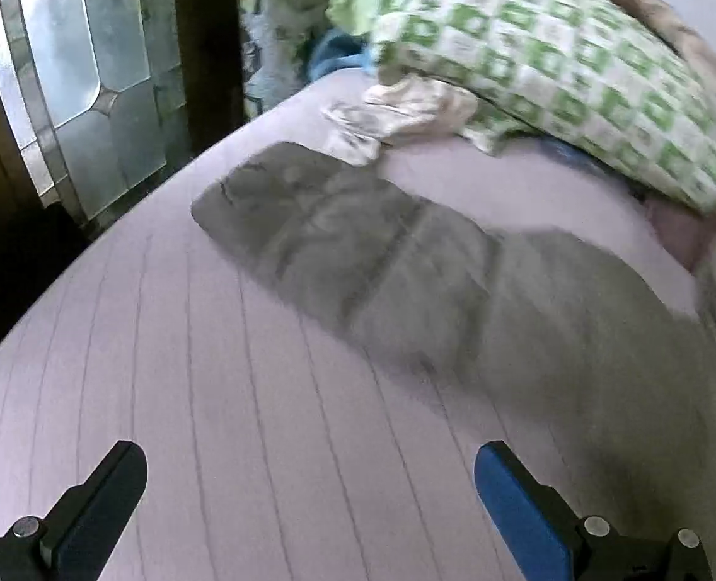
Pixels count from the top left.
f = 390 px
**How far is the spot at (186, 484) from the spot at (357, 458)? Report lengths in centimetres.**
~8.6 centimetres.

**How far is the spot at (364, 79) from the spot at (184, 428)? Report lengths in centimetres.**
~53.5 centimetres.

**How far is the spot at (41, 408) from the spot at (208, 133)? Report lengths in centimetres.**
~69.4 centimetres.

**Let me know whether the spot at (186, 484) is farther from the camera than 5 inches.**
Yes.

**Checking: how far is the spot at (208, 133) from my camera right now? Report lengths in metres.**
~0.717 metres.

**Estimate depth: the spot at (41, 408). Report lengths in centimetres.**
~16.2 centimetres.

